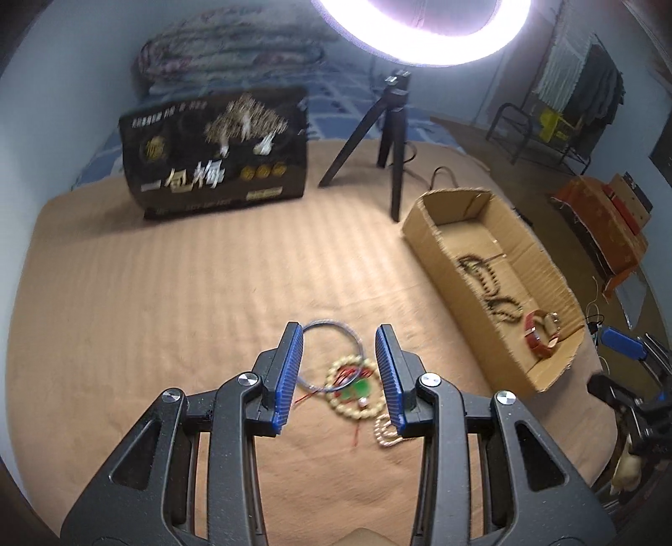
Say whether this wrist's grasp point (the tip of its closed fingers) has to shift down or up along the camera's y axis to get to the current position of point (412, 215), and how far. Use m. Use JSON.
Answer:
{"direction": "up", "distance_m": 0.094}

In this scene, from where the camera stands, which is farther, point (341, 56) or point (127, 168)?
point (341, 56)

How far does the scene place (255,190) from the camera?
1.015ft

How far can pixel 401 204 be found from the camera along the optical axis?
37.8 centimetres

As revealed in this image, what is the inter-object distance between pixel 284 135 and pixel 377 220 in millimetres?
167

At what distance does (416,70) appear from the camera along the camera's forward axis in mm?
1297

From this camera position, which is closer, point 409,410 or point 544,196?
point 409,410

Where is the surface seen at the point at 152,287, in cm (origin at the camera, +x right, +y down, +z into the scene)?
(-20.8, 2.5, 23.6)

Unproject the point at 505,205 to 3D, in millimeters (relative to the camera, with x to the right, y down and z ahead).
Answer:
(255, -90, 325)

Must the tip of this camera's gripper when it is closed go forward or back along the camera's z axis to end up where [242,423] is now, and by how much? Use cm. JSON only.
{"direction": "back", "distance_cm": 7.0}

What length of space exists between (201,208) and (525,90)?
100.57 inches

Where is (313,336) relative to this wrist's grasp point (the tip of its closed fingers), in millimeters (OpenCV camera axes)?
(-23, 34, 111)

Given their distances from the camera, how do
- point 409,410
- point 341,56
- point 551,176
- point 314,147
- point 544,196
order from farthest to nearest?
point 551,176 → point 544,196 → point 341,56 → point 314,147 → point 409,410

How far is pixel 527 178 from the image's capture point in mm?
1344

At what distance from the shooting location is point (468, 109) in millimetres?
1590

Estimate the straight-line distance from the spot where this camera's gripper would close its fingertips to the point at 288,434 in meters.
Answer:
0.128

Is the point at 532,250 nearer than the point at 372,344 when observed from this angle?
No

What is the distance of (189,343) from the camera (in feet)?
0.700

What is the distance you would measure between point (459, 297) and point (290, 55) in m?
0.996

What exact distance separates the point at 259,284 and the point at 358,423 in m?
0.171

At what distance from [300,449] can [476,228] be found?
0.381m

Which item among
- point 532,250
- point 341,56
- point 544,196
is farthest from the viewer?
point 544,196

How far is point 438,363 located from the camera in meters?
0.239

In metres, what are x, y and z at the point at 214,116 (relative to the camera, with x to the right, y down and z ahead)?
(-0.138, -0.168, 0.233)

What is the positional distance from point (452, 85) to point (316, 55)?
123.1cm

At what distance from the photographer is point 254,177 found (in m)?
0.296

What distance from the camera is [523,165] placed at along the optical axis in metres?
1.467
